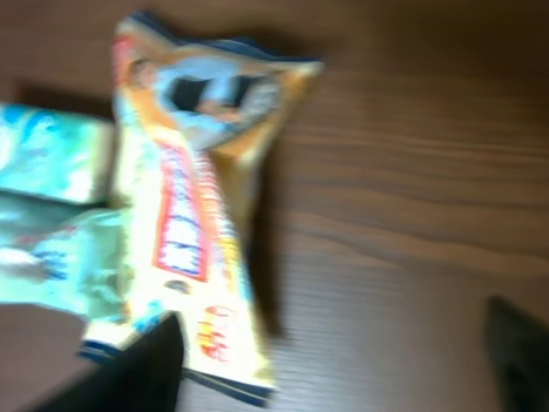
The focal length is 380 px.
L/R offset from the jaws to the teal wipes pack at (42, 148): 17.4 cm to the left
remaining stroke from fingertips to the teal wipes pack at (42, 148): 15.0 cm
